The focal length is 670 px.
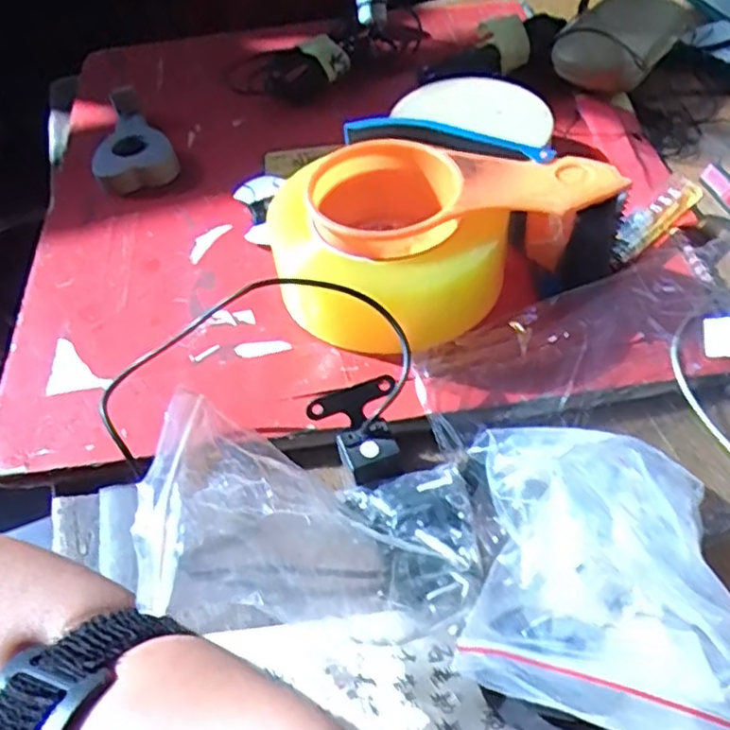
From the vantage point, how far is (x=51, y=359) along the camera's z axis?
349 millimetres

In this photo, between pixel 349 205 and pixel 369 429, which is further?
pixel 349 205

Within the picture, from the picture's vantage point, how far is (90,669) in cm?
19.6

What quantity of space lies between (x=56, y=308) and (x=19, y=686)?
0.781ft

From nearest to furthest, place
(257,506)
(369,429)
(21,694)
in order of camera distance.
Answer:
(21,694), (257,506), (369,429)

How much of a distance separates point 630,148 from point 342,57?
223 mm

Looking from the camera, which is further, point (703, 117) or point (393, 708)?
point (703, 117)

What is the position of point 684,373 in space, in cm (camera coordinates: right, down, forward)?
(15.3, 0.4, 32.2)

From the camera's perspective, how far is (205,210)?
1.413 feet

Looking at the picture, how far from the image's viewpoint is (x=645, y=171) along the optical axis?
1.393 feet

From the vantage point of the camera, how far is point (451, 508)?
11.21 inches

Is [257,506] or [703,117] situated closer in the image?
[257,506]

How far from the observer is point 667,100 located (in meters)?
0.494

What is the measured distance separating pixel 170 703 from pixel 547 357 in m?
0.215

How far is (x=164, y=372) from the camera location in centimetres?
34.0

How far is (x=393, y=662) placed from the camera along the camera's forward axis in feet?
0.857

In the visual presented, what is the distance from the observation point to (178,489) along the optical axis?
9.13 inches

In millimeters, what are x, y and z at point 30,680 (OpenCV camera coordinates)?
(-96, 91, 194)

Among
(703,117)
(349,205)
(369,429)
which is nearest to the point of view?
(369,429)

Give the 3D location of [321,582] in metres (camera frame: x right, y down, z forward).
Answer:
(-0.017, 0.088, 0.271)

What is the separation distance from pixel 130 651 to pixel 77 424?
6.07 inches

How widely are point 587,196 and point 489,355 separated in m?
0.089

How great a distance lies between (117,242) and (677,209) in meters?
0.335
